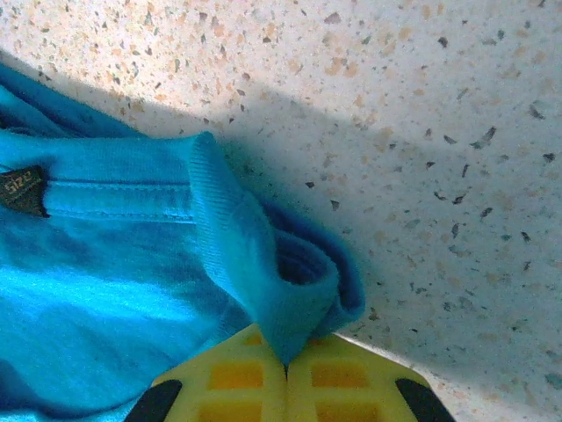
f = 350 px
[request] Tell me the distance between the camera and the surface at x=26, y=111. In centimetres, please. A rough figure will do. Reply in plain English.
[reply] It's 11 centimetres away.
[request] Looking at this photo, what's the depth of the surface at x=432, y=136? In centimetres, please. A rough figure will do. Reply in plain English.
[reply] About 8 centimetres from the camera.
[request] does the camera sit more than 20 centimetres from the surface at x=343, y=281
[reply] No
